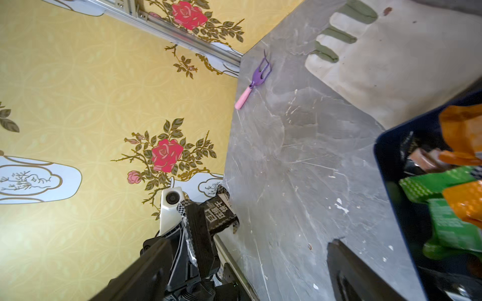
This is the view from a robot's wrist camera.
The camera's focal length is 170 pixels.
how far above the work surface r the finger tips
23 cm
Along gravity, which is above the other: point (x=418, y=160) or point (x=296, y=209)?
point (x=418, y=160)
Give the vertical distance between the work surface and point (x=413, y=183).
3 cm
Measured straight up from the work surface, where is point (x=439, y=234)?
3 cm
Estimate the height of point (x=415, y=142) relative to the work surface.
2 cm
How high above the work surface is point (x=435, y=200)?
3 cm
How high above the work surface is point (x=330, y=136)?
0 cm
